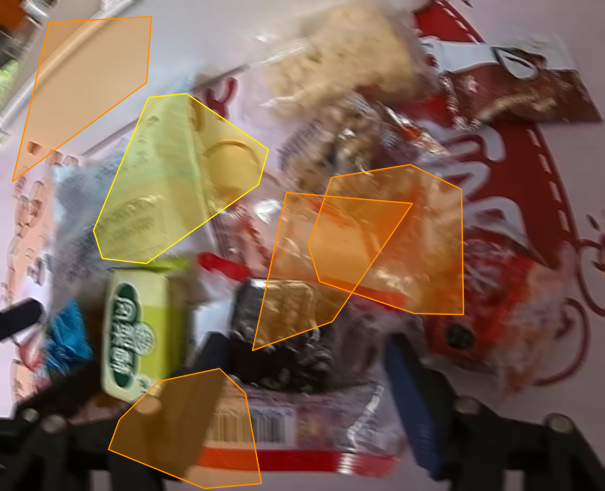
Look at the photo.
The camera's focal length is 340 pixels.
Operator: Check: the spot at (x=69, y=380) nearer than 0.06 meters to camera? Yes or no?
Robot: No
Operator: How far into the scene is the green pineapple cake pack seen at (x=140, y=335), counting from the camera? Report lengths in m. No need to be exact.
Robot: 0.12 meters
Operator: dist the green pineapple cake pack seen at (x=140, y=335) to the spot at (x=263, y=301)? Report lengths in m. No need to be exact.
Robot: 0.05 meters
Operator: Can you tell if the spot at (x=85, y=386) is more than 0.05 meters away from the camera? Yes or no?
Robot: Yes
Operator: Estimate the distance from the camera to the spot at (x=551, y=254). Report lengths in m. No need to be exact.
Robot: 0.11 meters
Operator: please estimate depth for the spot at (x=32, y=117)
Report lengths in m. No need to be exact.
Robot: 0.16 meters
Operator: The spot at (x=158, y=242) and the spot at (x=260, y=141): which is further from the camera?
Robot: The spot at (x=260, y=141)
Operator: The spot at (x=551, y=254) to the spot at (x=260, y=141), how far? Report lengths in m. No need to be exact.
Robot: 0.14 meters
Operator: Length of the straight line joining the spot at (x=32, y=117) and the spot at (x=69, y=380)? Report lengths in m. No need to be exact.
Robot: 0.17 meters
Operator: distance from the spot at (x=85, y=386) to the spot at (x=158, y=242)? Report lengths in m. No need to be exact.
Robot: 0.08 meters
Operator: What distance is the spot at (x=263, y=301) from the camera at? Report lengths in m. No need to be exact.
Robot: 0.12 meters
